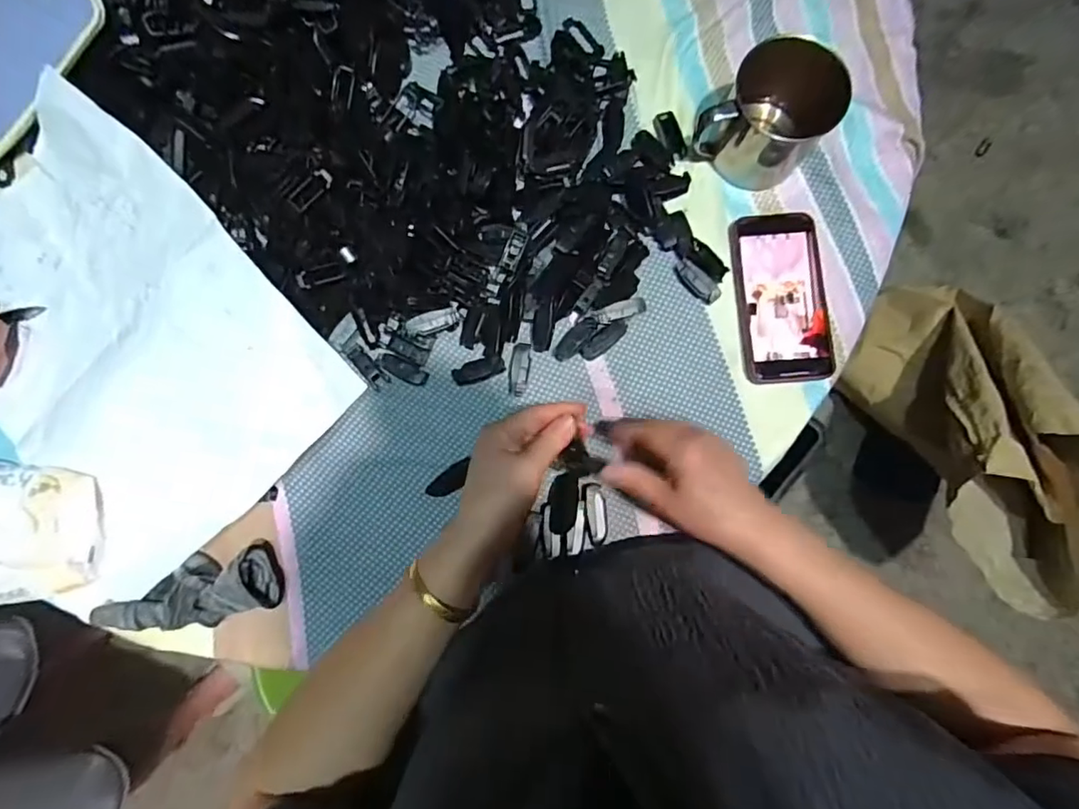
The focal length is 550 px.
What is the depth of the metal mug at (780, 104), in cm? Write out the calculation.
Opposite edges: (827, 47), (722, 178)
Real span ~ 14.9 cm
Span in the image = sqrt((827 - 722)**2 + (178 - 47)**2) = 168 px
Depth = focal length * real span / span in the image = 550 * 14.9 / 168 = 48.8 cm
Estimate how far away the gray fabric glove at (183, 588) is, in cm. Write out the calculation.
Opposite edges: (90, 624), (279, 562)
Real span ~ 17.1 cm
Span in the image = sqrt((279 - 90)**2 + (624 - 562)**2) = 199 px
Depth = focal length * real span / span in the image = 550 * 17.1 / 199 = 47.3 cm
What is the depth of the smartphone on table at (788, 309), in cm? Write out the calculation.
Opposite edges: (772, 214), (792, 382)
Real span ~ 15.6 cm
Span in the image = sqrt((792 - 772)**2 + (382 - 214)**2) = 169 px
Depth = focal length * real span / span in the image = 550 * 15.6 / 169 = 50.8 cm
